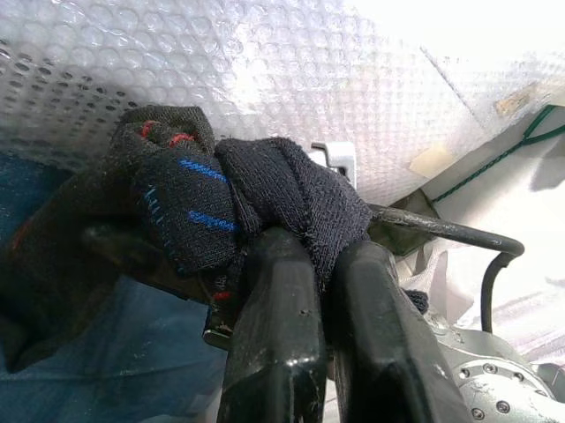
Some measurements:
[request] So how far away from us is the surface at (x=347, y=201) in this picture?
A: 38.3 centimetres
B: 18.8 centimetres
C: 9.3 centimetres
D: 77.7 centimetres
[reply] C: 9.3 centimetres
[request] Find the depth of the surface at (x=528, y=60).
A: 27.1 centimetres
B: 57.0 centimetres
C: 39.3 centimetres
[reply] A: 27.1 centimetres
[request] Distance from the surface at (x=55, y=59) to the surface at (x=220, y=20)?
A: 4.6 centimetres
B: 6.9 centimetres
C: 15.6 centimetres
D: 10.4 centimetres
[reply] B: 6.9 centimetres
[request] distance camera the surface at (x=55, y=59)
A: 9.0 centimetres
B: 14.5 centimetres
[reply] B: 14.5 centimetres
